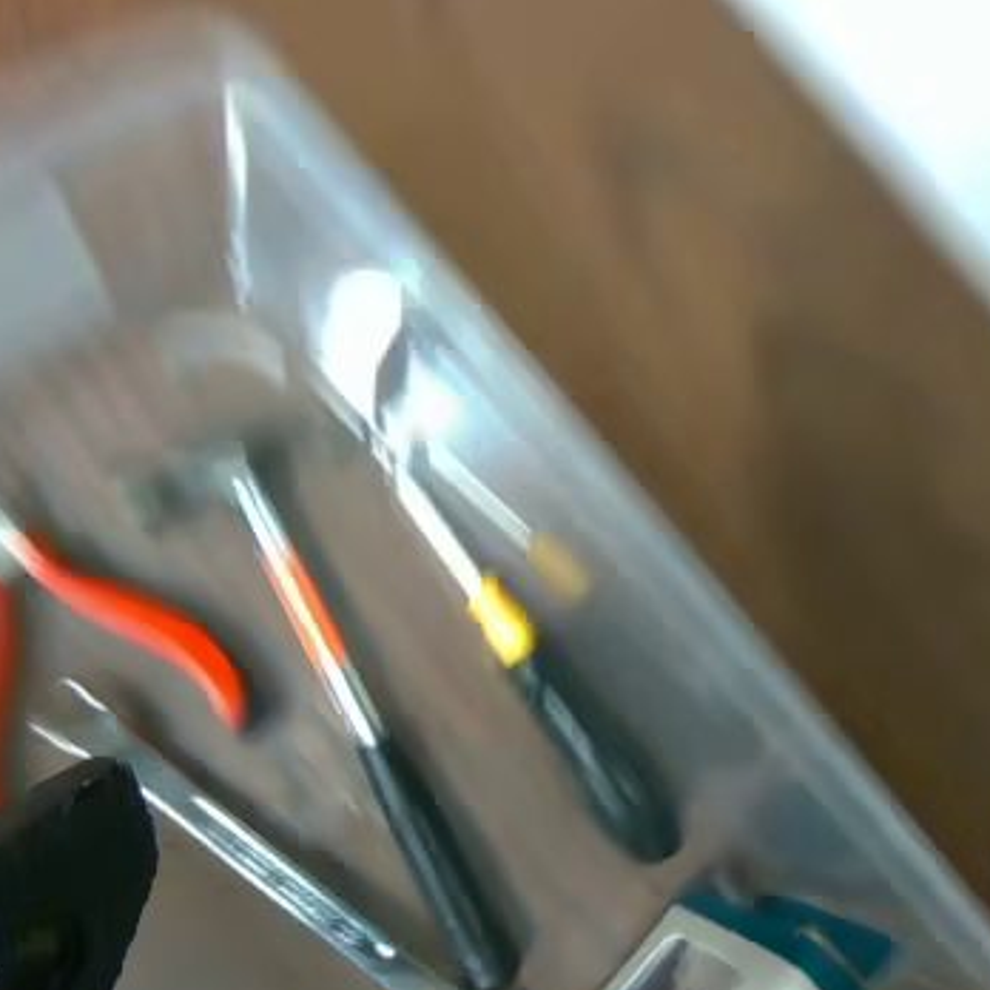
**Question:** sideways + vertical offset from gripper axis to the container seen at column 32, row 311
1) left: 17.1 cm; up: 0.3 cm 2) right: 17.1 cm; up: 0.3 cm
**Answer:** 1

**Question:** How much reach is still needed along the approach axis to get level with the container seen at column 32, row 311?
1) 9.2 cm 2) 14.1 cm 3) 33.5 cm 4) 21.7 cm
**Answer:** 4

